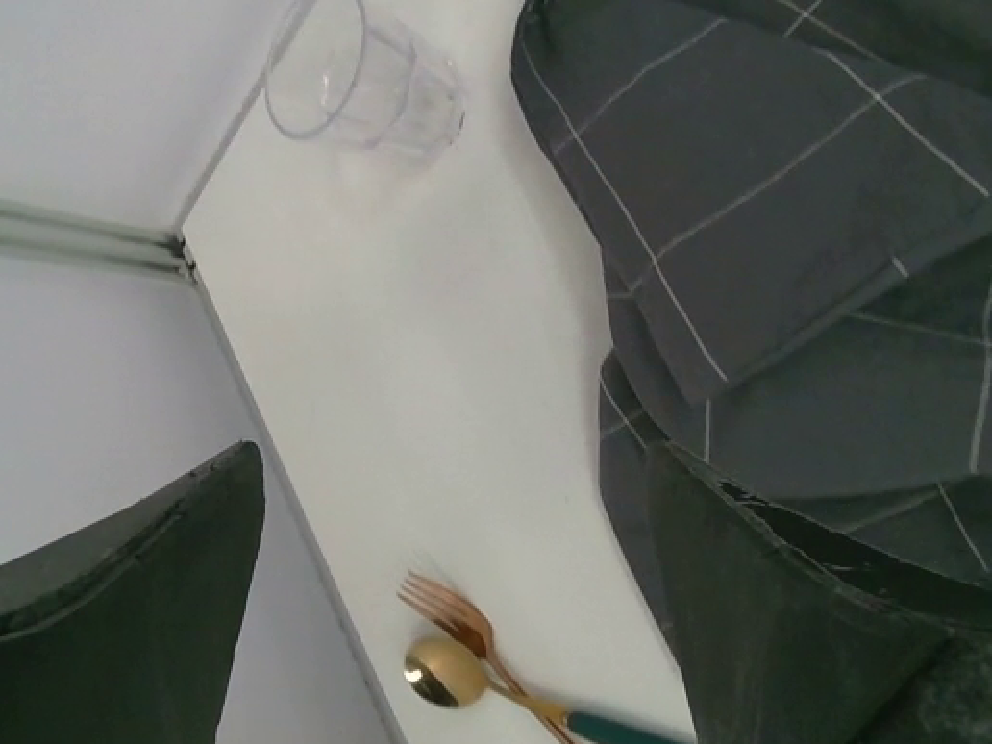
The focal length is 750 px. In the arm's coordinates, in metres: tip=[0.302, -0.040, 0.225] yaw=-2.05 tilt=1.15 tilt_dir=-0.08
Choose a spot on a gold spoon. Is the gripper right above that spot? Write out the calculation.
Gold spoon: pixel (443, 671)
Spot straight below the gripper: (758, 454)
Gap right in the image ≈ -0.176 m
Gap up in the image ≈ -0.112 m
Image right, in the arm's axes = (cos(yaw), sin(yaw)) = (cos(-2.05), sin(-2.05)) = (-0.461, -0.887)
Image up, in the arm's axes = (-sin(yaw), cos(yaw)) = (0.887, -0.461)
Move = gap right × image right + gap up × image up = -0.176 × (-0.461, -0.887) + (-0.112) × (0.887, -0.461) = (-0.018, 0.208) m
Target = tip + move = (0.302, -0.040) + (-0.018, 0.208) = (0.284, 0.168) m
Length of the move = √((-0.018)² + 0.208²) = 0.209 m
Lined up (within 0.02 m)? 0.209 ≥ 0.02, so no
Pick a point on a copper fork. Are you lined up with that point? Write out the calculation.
Copper fork: pixel (433, 600)
Spot straight below the gripper: (758, 454)
Gap right in the image ≈ -0.204 m
Gap up in the image ≈ -0.081 m
Image right, in the arm's axes = (cos(yaw), sin(yaw)) = (cos(-2.05), sin(-2.05)) = (-0.461, -0.887)
Image up, in the arm's axes = (-sin(yaw), cos(yaw)) = (0.887, -0.461)
Move = gap right × image right + gap up × image up = -0.204 × (-0.461, -0.887) + (-0.081) × (0.887, -0.461) = (0.022, 0.218) m
Target = tip + move = (0.302, -0.040) + (0.022, 0.218) = (0.324, 0.178) m
Length of the move = √(0.022² + 0.218²) = 0.219 m
Lined up (within 0.02 m)? 0.219 ≥ 0.02, so no
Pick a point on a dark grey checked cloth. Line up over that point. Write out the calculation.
Dark grey checked cloth: pixel (796, 110)
Spot straight below the gripper: (758, 454)
Gap right in the image ≈ 0.019 m
Gap up in the image ≈ 0.133 m
Image right, in the arm's axes = (cos(yaw), sin(yaw)) = (cos(-2.05), sin(-2.05)) = (-0.461, -0.887)
Image up, in the arm's axes = (-sin(yaw), cos(yaw)) = (0.887, -0.461)
Move = gap right × image right + gap up × image up = 0.019 × (-0.461, -0.887) + 0.133 × (0.887, -0.461) = (0.109, -0.078) m
Target = tip + move = (0.302, -0.040) + (0.109, -0.078) = (0.411, -0.118) m
Length of the move = √(0.109² + (-0.078)²) = 0.134 m
Lined up already (within 0.02 m)? 0.134 ≥ 0.02, so no
